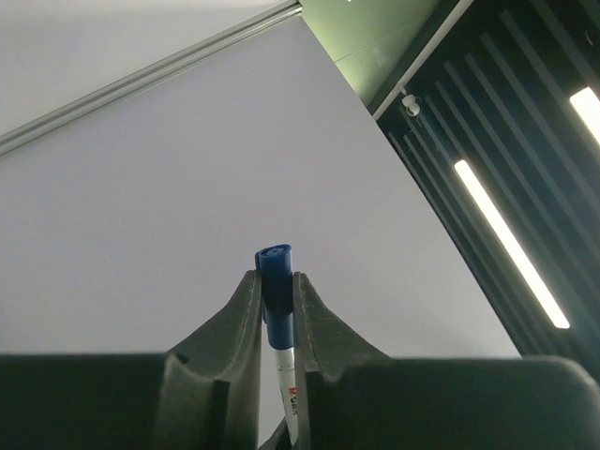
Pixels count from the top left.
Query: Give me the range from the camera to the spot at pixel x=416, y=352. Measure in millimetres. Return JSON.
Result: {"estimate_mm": 884}
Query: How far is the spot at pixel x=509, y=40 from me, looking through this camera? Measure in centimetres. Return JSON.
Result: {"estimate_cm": 206}
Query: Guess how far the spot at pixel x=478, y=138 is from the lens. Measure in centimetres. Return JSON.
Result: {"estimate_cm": 247}
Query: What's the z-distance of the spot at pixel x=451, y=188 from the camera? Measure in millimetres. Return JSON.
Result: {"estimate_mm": 2843}
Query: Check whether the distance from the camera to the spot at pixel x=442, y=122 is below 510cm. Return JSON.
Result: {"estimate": true}
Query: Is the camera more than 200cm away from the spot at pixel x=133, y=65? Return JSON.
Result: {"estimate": false}
